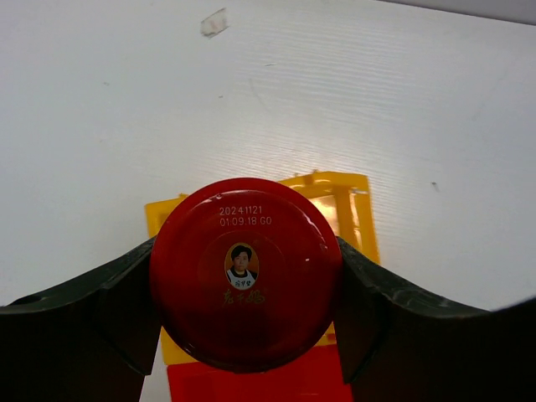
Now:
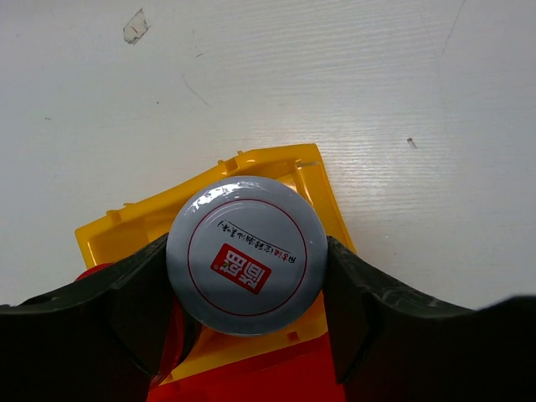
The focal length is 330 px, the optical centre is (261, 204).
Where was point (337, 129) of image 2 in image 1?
[376, 160]
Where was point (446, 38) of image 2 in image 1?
[477, 108]
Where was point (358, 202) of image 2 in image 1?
[380, 225]
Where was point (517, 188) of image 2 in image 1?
[506, 241]
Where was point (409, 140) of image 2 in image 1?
[433, 183]
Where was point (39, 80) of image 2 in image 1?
[106, 46]
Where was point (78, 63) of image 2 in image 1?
[149, 40]
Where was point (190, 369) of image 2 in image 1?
hidden
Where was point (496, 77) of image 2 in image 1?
[508, 149]
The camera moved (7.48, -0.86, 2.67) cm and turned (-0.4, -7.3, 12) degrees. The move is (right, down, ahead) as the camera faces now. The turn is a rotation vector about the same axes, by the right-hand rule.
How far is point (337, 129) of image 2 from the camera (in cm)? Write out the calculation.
Match in image 1: (376, 160)
Lens distortion: small
Corrected for the turn = (376, 160) rotated by (0.4, 7.3, -12) degrees = (413, 127)
Parallax in x = 413 - 337 = 76 px
Pixels from centre = 413 - 261 = 152 px
Depth = (focal length * move right - pixels from centre * move ahead) / parallax = (330 * 7.48 - 152 * 2.67) / 76 = (2468.4 - 405.84) / 76 = 2062.56 / 76 = 27.1 cm
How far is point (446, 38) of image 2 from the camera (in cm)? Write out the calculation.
Match in image 1: (477, 108)
Lens distortion: small
Corrected for the turn = (477, 108) rotated by (0.4, 7.3, -12) degrees = (515, 45)
Parallax in x = 515 - 446 = 69 px
Pixels from centre = 515 - 261 = 254 px
Depth = (focal length * move right - pixels from centre * move ahead) / parallax = (330 * 7.48 - 254 * 2.67) / 69 = (2468.4 - 678.18) / 69 = 1790.22 / 69 = 25.9 cm
